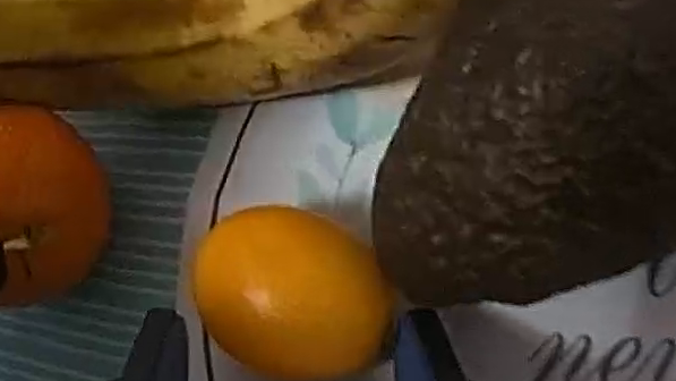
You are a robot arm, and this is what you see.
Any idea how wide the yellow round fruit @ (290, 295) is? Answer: approximately 3.6 cm
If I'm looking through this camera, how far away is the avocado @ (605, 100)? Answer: approximately 8.5 cm
